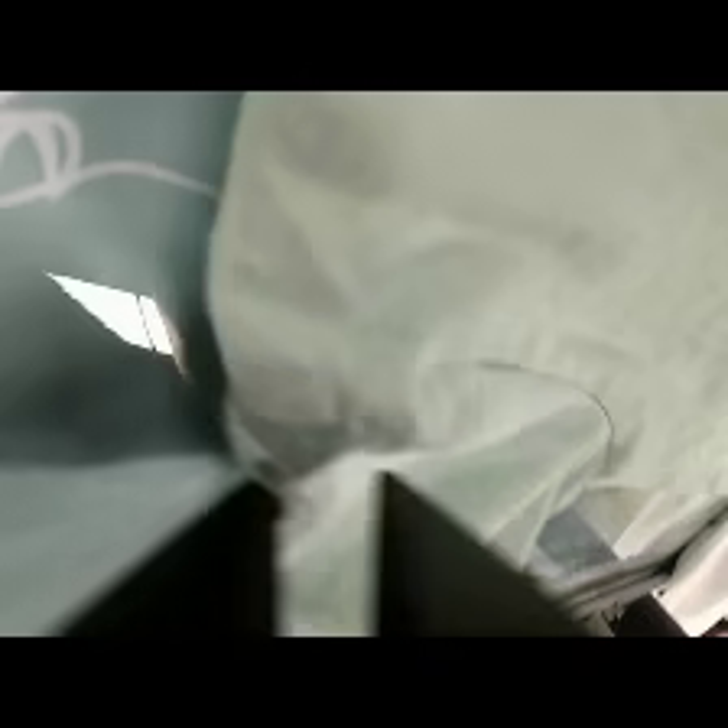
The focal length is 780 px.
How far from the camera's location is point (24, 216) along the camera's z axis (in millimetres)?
106

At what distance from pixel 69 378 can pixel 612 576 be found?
0.50 meters

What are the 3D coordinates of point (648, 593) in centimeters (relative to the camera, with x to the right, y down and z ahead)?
(25.6, 17.9, 64.6)

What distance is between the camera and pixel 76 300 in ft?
0.39

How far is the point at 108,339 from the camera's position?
12.8 cm

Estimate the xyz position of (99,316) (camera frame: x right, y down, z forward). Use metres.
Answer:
(-0.038, -0.009, 0.124)

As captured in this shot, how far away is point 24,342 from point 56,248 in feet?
0.06

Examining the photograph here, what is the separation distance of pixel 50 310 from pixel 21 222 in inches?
0.64

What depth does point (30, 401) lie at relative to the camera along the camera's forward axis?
128mm

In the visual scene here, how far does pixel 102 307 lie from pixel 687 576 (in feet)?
2.21

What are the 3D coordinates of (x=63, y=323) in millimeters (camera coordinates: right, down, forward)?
(-43, -8, 121)

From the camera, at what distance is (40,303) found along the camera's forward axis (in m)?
0.12

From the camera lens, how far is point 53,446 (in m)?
0.14

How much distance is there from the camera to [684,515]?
20.79 inches

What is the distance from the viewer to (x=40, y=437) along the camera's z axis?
0.441 ft

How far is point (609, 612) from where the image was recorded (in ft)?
2.03
